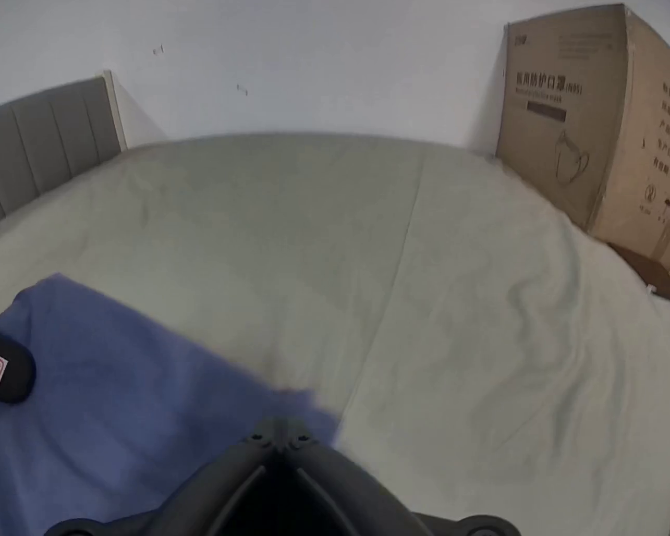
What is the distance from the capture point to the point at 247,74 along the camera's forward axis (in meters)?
0.890

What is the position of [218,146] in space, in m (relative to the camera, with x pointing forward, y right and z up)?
(0.804, -0.335, 0.376)

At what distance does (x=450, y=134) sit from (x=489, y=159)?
0.181 metres

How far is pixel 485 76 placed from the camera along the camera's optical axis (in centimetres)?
82.8

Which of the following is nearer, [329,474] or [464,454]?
[329,474]

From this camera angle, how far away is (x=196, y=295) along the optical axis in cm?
25.3

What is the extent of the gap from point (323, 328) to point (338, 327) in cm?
1.3

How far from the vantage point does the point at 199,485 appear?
57 mm

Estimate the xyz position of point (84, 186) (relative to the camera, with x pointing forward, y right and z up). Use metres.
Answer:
(0.580, -0.652, 0.242)

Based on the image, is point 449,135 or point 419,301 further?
point 449,135

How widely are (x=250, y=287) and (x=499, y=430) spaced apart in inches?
9.39

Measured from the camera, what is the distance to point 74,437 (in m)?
0.118

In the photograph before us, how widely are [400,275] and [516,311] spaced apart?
12.7 cm

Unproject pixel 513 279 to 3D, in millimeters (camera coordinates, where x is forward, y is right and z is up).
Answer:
(309, 208, -9)

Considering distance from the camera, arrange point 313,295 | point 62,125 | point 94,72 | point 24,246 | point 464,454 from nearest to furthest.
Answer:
1. point 464,454
2. point 313,295
3. point 24,246
4. point 62,125
5. point 94,72

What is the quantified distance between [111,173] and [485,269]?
89.1cm

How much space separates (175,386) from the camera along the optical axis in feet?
0.526

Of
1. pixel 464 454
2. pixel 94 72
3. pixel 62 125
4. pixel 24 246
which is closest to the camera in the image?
pixel 464 454

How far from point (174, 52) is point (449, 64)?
0.978 metres

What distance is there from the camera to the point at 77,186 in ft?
1.938

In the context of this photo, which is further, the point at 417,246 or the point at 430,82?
the point at 430,82

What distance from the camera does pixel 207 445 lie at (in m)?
0.138

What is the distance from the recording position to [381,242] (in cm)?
34.9
